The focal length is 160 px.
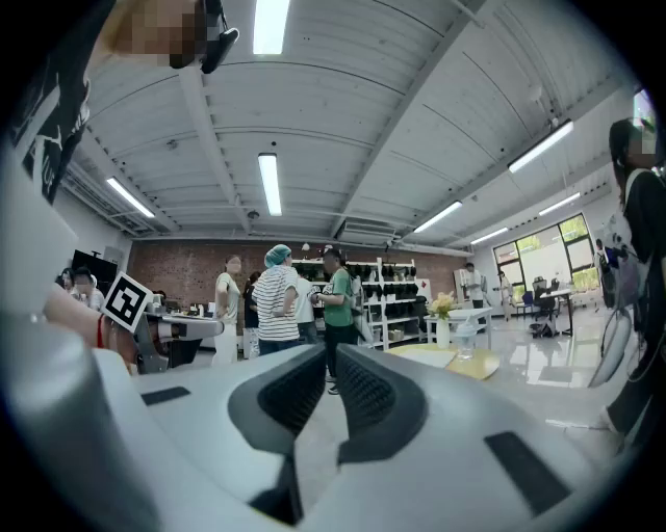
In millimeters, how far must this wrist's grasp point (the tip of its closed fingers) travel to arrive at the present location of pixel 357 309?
1762

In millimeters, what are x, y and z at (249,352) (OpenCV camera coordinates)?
(-1511, 1476, 2342)

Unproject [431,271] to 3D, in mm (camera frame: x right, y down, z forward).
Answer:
(3060, 108, 4583)

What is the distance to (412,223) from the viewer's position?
144.28 inches

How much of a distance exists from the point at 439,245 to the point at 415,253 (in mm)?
1115

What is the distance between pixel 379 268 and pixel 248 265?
2989 millimetres

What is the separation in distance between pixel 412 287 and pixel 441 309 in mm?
3052

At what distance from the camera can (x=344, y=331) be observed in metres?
1.642

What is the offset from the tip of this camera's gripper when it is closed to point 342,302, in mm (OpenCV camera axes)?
(80, 308, 1499)

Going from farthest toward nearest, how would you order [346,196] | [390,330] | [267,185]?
[390,330]
[346,196]
[267,185]

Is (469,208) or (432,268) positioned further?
(432,268)

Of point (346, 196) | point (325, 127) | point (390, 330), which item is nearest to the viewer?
point (325, 127)

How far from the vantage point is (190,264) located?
295.8cm

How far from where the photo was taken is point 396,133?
1327mm

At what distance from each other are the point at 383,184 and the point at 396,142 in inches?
32.27

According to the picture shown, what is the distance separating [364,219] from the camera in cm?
339.6

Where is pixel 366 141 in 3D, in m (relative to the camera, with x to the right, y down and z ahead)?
(0.389, -1.596, 1.641)

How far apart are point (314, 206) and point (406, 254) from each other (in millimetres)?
3015

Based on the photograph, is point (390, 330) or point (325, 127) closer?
point (325, 127)

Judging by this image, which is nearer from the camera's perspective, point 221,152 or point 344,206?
point 221,152

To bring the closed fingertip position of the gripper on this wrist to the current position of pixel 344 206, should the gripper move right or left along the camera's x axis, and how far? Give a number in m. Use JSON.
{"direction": "right", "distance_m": 0.176}

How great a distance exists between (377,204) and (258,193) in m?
2.273

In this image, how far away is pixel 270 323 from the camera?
1227 mm

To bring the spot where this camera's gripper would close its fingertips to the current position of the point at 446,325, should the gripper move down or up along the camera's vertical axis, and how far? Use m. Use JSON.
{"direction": "down", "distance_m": 0.273}

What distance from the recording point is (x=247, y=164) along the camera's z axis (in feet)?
6.014

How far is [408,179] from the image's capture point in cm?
227.1

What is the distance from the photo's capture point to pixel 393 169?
2.098m
